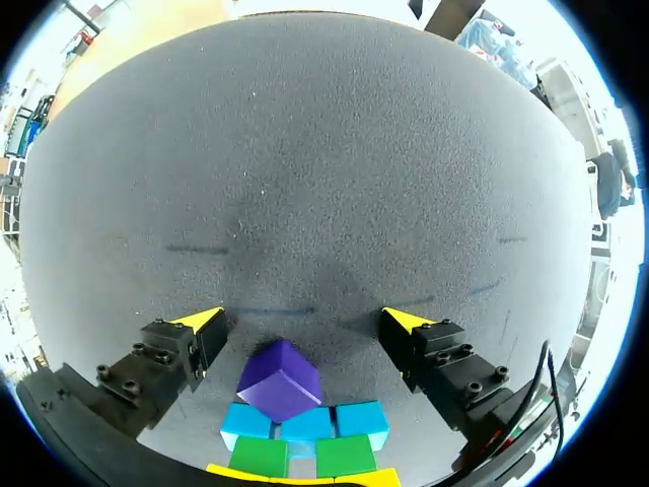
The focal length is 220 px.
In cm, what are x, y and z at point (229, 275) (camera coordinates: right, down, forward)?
(-4.1, 2.0, 10.3)

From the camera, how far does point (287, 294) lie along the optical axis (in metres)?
0.104

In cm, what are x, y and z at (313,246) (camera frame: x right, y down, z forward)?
(0.1, 0.5, 10.3)

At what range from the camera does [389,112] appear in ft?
0.330

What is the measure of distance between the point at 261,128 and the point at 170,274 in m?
0.095

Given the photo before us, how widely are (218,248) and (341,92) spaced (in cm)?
10.8

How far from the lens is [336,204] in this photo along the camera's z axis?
10.2 cm

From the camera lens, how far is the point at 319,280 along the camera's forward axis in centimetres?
10.3

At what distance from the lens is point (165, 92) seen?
0.322 feet

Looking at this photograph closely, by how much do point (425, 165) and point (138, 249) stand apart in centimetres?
17.7

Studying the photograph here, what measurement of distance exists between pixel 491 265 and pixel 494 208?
38mm

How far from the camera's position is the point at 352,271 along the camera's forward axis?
0.103 m

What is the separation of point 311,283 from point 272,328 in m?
0.032

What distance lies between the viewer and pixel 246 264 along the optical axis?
0.337 ft

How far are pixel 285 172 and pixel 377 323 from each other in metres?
0.091

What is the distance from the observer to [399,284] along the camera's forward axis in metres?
0.104

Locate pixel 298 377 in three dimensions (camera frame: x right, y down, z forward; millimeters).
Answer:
(-6, 65, 82)

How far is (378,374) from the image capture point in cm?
10.6
